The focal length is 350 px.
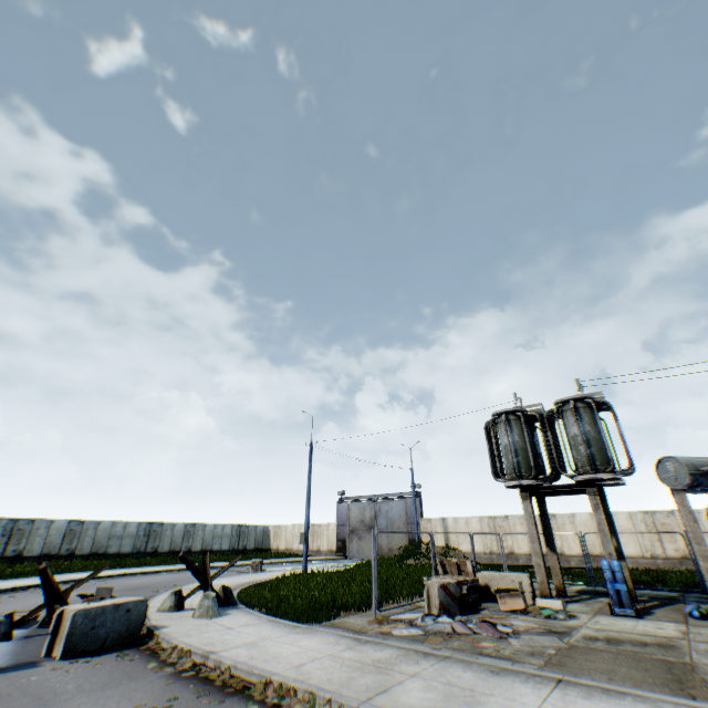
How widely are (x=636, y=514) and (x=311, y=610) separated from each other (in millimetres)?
25921

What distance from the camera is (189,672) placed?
6.53 m

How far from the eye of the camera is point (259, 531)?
153ft

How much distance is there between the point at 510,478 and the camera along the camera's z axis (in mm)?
13547

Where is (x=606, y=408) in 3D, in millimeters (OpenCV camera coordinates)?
(9701, 2102, 13586)

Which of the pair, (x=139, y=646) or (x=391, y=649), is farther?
(x=139, y=646)

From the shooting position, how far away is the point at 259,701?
5.37 metres

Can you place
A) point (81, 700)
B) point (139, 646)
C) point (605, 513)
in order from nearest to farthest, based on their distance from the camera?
point (81, 700)
point (139, 646)
point (605, 513)

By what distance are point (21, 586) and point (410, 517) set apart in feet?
96.1

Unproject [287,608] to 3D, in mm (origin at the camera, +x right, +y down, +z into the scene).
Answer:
(-2087, 7952, 11039)

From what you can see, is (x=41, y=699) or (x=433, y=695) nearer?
(x=433, y=695)

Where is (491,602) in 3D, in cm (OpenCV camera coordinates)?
(474, 854, 1218)

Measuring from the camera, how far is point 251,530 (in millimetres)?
45688

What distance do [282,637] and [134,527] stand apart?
36384 mm

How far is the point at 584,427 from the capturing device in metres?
12.5

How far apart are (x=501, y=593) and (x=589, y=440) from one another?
19.2 ft

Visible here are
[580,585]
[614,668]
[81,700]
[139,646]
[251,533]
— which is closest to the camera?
[81,700]

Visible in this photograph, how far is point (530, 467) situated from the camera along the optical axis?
13.3m

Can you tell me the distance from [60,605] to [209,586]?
4.02 m

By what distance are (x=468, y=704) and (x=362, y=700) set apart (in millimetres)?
1446

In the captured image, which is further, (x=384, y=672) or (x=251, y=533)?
(x=251, y=533)

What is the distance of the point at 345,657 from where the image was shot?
21.8ft

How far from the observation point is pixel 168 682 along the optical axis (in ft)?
20.0
